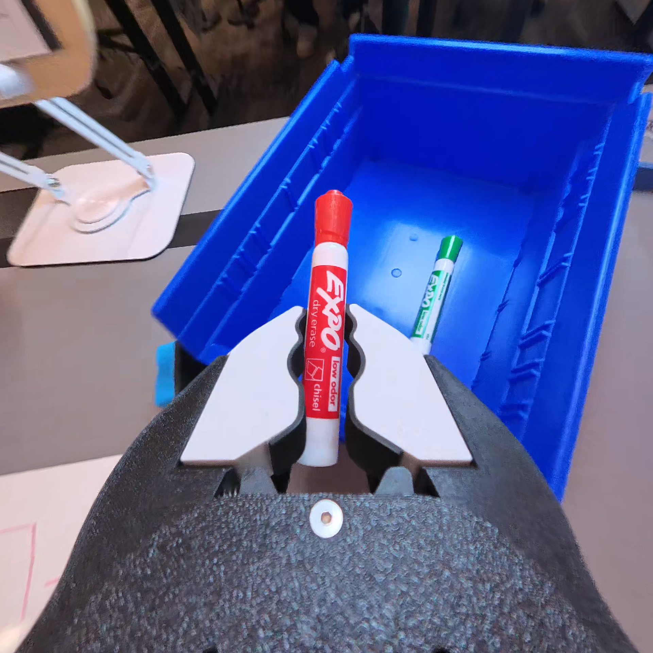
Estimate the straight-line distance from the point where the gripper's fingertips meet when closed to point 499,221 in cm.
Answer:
22.1

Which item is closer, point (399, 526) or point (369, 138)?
point (399, 526)

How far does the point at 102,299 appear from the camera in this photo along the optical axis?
0.305m

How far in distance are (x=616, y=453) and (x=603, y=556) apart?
6.3cm

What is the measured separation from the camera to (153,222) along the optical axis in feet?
1.085

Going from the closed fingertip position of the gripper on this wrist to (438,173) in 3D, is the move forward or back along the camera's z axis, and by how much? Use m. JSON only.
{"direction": "forward", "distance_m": 0.149}

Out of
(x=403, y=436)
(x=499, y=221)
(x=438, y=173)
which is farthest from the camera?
(x=438, y=173)

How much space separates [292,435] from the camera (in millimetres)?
70

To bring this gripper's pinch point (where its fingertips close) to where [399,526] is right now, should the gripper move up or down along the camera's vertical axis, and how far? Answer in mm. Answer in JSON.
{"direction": "down", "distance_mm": 44}

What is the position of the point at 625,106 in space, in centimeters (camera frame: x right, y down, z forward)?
(19.5, -14.3, 17.9)

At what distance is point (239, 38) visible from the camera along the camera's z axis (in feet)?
6.119

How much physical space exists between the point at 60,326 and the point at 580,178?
1.626 feet

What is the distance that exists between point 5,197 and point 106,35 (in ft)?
8.338

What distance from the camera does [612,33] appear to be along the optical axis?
132.7cm

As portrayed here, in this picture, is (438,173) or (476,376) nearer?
(476,376)

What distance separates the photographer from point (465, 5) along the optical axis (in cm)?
154.9

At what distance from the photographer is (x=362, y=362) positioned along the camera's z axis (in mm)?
92

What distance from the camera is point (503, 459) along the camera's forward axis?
0.063m

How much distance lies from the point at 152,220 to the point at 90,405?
216 mm

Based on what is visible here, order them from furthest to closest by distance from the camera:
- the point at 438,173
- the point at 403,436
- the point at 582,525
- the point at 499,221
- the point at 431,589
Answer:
the point at 438,173, the point at 499,221, the point at 582,525, the point at 403,436, the point at 431,589

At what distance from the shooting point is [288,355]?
0.310ft

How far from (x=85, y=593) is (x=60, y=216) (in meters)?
0.482

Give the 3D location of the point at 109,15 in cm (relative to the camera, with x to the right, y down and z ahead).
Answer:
(-178.3, -256.1, 225.4)

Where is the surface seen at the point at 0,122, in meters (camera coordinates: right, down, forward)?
(-2.079, -1.301, 1.745)

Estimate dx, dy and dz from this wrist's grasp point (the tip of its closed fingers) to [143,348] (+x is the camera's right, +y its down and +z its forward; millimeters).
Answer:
(-183, 30, 130)

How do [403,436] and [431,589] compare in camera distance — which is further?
[403,436]

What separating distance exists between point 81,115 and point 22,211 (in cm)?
23.6
